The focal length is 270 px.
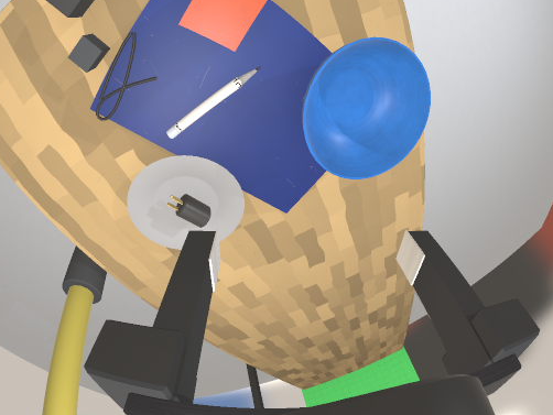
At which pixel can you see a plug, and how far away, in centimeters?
[192,210], 35.9 centimeters

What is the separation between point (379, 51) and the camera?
11.12 inches

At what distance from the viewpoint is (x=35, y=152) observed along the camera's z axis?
0.275 meters

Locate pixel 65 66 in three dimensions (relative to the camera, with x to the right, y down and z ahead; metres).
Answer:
(-0.252, -0.169, 0.227)

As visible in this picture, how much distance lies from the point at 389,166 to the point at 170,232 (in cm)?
34.5

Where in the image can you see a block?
(225, 6)

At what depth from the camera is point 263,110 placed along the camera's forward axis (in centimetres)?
33.4

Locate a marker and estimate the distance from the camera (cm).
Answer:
(209, 104), 29.9 cm

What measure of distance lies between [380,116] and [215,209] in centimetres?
28.5

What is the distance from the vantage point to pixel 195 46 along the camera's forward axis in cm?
26.3

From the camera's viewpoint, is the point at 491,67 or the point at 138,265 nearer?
the point at 138,265

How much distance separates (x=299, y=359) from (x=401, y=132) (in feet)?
3.065

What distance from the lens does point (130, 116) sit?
0.292m

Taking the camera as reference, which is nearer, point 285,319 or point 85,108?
point 85,108

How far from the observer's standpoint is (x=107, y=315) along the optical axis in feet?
6.346

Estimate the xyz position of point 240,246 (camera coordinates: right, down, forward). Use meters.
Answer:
(-0.063, 0.069, 0.481)

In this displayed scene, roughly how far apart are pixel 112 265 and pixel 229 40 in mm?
442

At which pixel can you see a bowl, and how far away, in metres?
[366, 108], 0.361 metres

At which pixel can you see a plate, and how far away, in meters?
(180, 183), 0.365 meters

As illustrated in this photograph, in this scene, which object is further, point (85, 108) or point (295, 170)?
point (295, 170)

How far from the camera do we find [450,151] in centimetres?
168.2

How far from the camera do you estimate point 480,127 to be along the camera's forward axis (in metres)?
1.619
